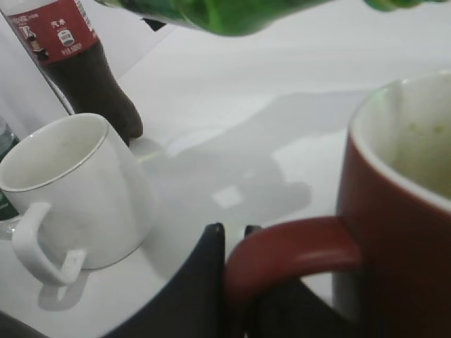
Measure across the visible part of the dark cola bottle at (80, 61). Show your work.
Physical span: about 6.4 cm
Edge pixels: (48, 82), (103, 47)
Span in pixels = sqrt((103 - 48)^2 + (82 - 47)^2) = 65 px
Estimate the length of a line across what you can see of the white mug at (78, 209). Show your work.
Physical span: about 11.9 cm
Edge pixels: (38, 130), (106, 265)
Span in pixels = sqrt((106 - 38)^2 + (265 - 130)^2) = 151 px
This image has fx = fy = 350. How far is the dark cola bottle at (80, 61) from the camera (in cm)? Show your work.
Distance from the camera = focal length * physical span / span in pixels = 350 * 6.4 / 65 = 34.5 cm
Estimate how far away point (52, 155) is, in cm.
28.3
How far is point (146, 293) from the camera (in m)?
0.238
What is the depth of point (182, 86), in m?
0.469
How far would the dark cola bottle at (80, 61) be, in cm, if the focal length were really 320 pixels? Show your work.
Distance from the camera = focal length * physical span / span in pixels = 320 * 6.4 / 65 = 31.5 cm
